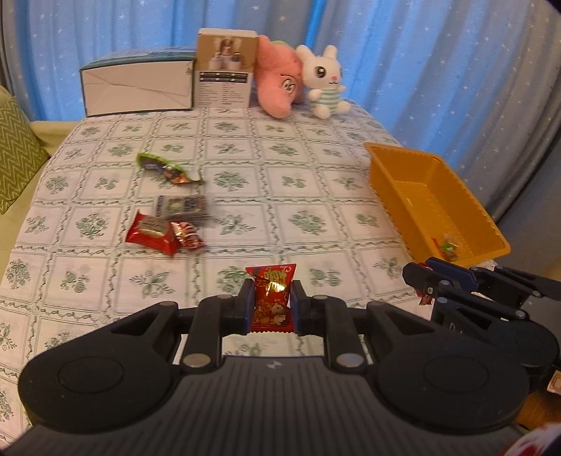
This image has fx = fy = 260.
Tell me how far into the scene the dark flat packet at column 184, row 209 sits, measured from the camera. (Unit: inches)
Approx. 12 in
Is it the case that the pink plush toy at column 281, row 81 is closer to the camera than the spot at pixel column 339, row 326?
No
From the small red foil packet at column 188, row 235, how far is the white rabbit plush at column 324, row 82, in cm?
Approx. 48 cm
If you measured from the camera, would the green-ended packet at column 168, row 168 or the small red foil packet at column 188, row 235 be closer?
The small red foil packet
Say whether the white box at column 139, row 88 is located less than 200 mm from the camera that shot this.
No
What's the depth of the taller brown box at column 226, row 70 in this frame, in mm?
Approx. 509 mm
